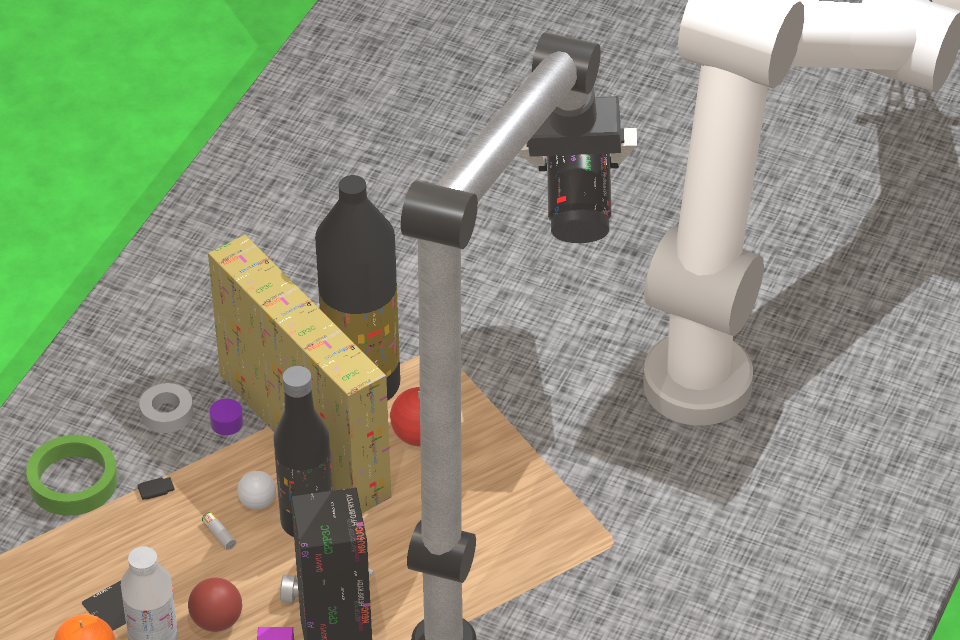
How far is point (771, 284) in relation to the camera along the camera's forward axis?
3641 mm

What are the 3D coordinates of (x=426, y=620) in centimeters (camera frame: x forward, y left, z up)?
(319.4, 5.6, -31.4)

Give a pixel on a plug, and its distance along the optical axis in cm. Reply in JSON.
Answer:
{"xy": [155, 488], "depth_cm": 341.3}

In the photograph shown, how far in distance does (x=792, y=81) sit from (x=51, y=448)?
42.92 inches

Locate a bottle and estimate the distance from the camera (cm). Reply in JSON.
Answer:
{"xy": [148, 598], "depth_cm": 318.8}

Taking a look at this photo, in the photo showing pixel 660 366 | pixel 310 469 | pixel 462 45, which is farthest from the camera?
pixel 462 45

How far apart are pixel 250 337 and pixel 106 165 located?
160.4cm

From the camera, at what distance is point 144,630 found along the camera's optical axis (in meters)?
3.222

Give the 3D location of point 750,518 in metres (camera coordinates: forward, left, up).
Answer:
(3.386, -0.300, -0.220)

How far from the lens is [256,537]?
11.063 ft

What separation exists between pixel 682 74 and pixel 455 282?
1.130m

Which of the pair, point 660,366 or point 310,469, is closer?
point 310,469

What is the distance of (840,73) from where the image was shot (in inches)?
153.78

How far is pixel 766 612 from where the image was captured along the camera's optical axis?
3.293 meters

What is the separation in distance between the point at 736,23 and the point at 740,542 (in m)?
0.587

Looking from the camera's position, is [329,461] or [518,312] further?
[518,312]

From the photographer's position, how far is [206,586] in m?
3.250

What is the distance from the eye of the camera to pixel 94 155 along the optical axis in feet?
16.298

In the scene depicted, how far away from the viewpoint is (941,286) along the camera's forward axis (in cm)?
363.7
